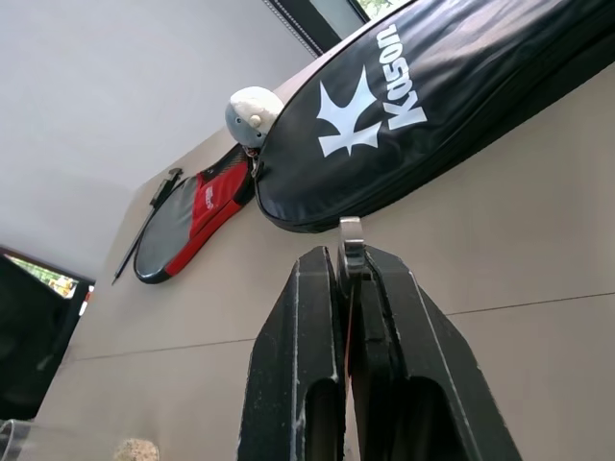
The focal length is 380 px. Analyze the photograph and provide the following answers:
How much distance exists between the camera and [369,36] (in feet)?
1.227

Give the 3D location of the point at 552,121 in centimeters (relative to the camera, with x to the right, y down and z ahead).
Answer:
(15.3, -6.7, 22.9)

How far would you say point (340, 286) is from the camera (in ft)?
0.250

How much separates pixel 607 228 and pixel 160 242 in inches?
20.24

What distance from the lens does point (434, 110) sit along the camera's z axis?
253 millimetres

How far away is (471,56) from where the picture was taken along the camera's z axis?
24.4 centimetres

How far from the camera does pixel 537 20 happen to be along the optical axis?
0.216 metres

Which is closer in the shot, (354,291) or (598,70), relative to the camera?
(354,291)

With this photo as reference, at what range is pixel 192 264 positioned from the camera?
1.607ft

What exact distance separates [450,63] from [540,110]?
0.066m

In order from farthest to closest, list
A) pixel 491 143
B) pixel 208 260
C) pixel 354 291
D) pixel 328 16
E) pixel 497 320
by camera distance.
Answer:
pixel 328 16
pixel 208 260
pixel 491 143
pixel 497 320
pixel 354 291

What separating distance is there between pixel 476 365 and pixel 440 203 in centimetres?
21.9

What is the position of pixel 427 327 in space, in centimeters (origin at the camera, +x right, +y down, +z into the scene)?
(2.1, 1.7, 6.4)

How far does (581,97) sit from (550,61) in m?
0.031

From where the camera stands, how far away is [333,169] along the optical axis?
0.320 meters

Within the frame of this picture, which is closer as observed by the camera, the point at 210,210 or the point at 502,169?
the point at 502,169

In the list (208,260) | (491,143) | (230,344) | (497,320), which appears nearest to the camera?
(497,320)

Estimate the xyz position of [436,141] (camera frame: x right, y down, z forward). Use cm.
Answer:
(8.8, -5.8, 24.8)

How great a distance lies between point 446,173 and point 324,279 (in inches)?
8.83

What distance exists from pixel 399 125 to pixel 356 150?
43mm

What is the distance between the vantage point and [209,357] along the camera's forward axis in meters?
0.364

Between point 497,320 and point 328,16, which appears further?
point 328,16

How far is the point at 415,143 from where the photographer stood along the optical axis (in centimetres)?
26.0
